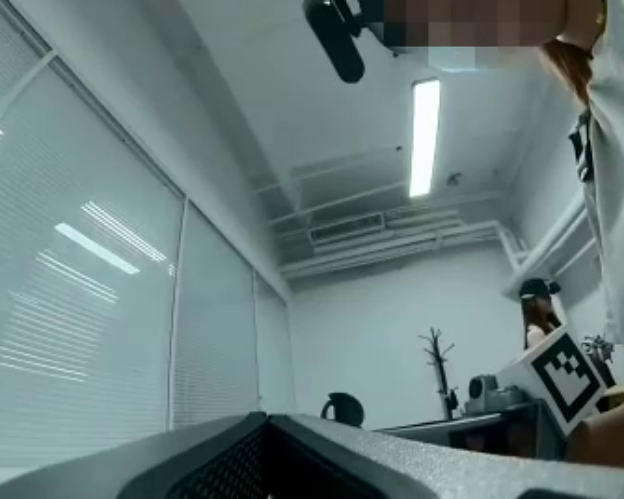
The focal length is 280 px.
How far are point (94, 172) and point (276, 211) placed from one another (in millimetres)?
2655

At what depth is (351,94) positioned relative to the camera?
2411 millimetres

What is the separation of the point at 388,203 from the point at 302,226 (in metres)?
1.181

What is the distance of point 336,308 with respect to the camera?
3.655 meters

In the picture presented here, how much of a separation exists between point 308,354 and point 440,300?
1806 millimetres

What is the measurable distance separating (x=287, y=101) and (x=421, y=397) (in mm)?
3350

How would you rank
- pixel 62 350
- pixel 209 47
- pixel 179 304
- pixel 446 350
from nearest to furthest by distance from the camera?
pixel 62 350
pixel 179 304
pixel 209 47
pixel 446 350

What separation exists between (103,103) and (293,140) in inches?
75.15

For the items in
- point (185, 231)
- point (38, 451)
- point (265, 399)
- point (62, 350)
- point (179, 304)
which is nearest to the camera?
point (38, 451)

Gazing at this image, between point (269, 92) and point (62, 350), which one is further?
point (269, 92)

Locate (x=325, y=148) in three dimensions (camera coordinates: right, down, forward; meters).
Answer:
(0.150, -1.065, 2.884)

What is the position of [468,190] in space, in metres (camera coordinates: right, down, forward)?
(2.055, -0.781, 3.501)

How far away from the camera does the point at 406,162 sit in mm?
3160

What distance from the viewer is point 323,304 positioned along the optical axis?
12.224 ft

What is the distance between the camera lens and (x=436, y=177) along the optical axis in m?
3.257

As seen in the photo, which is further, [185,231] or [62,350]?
[185,231]

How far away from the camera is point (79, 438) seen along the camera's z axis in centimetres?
59.5

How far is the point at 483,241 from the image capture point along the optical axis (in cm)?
372.8

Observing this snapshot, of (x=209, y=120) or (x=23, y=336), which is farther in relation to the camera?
(x=209, y=120)

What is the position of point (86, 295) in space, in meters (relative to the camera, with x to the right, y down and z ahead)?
(-0.827, 0.159, 0.821)

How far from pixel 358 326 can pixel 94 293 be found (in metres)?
3.081

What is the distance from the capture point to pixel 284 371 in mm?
2820

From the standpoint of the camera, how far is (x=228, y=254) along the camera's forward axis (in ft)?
7.164
